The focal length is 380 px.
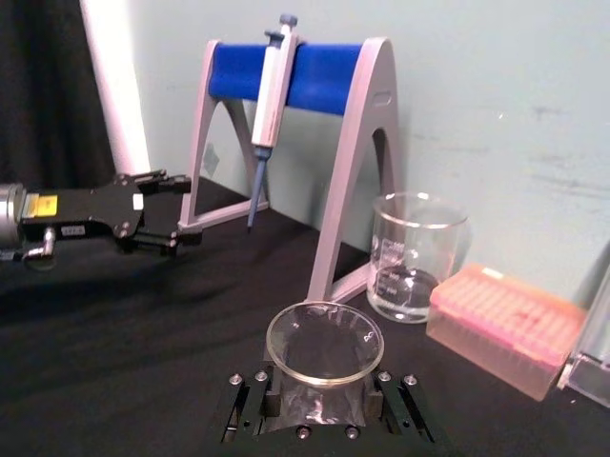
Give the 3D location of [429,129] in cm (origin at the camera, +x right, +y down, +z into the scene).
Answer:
(14.1, -11.0, 41.6)

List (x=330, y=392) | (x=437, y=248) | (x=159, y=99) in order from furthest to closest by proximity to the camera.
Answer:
(x=159, y=99) > (x=437, y=248) > (x=330, y=392)

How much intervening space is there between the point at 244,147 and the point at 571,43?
0.44 m

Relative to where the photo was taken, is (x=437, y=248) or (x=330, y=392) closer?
(x=330, y=392)

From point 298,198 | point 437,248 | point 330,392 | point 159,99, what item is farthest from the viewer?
point 159,99

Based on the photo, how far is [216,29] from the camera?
0.66 m

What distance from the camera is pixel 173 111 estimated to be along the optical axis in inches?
33.78

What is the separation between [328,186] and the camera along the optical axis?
563mm

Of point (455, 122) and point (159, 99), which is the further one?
point (159, 99)

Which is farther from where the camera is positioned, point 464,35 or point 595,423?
point 464,35

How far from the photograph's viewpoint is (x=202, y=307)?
411 mm

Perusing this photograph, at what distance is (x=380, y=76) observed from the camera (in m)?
0.34

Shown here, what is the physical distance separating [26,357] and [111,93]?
78.6cm

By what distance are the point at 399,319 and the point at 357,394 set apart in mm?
272

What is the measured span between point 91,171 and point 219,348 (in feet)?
2.68

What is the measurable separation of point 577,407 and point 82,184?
1.07m

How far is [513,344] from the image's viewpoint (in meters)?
0.31

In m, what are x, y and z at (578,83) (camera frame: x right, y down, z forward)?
(0.228, -0.121, 0.308)

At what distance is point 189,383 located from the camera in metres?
0.32

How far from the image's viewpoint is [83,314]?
39.4 cm

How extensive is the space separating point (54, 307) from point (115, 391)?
16.0cm

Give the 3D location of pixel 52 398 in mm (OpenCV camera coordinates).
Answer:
(-201, 137, 299)

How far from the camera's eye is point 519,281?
38.8cm
